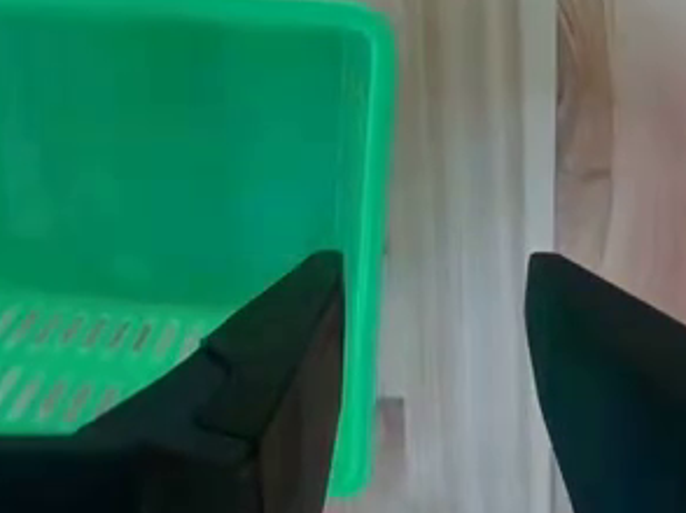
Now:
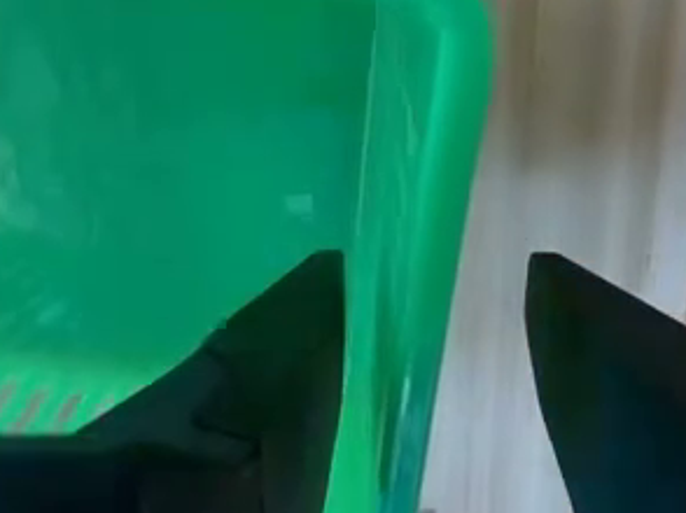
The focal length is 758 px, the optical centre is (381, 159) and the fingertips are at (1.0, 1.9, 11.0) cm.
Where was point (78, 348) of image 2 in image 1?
[148, 291]
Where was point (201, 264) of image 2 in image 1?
[231, 222]
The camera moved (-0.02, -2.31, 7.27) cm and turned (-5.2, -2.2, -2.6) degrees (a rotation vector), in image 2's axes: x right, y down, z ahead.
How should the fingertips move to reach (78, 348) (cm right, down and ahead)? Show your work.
Match in image 1: (148, 291)
Lens distortion: small
Corrected for the turn = (148, 291) rotated by (5.2, 2.2, 2.6) degrees = (178, 210)
Shift in y = 210 - 348 = -138 px
Pixels from centre = 210 - 159 = 51 px
Depth = (focal length * move down - pixels from centre * move ahead) / shift = (758 * (-2.31) - 51 * 7.27) / (-138) = (-1750.98 - 370.77) / (-138) = -2121.75 / (-138) = 15.4 cm
Right of the camera = (x - centre x) * depth / focal length = (78 - 381) * 15.4 / 758 = -6.2 cm
Down from the camera = (y - centre y) * depth / focal length = (348 - 159) * 15.4 / 758 = 3.8 cm
Offset = (right, down, depth) - fingertips = (-6.2, 3.8, 15.4) - (1.0, 1.9, 11.0) = (-7.2, 1.9, 4.4) cm
Is that point where the fingertips would close? no
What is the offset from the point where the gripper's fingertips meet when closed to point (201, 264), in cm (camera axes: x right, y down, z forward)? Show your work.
Match in image 1: (231, 222)
Lens distortion: small
Corrected for the turn = (231, 222) rotated by (5.2, 2.2, 2.6) degrees = (260, 147)
Shift in y = 147 - 264 = -117 px
Pixels from centre = 147 - 159 = -12 px
Depth = (focal length * move down - pixels from centre * move ahead) / shift = (758 * (-2.31) - (-12) * 7.27) / (-117) = (-1750.98 - (-87.24)) / (-117) = -1663.74 / (-117) = 14.2 cm
Right of the camera = (x - centre x) * depth / focal length = (201 - 381) * 14.2 / 758 = -3.4 cm
Down from the camera = (y - centre y) * depth / focal length = (264 - 159) * 14.2 / 758 = 2.0 cm
Offset = (right, down, depth) - fingertips = (-3.4, 2.0, 14.2) - (1.0, 1.9, 11.0) = (-4.4, 0.1, 3.2) cm
Is that point where the fingertips would close? no
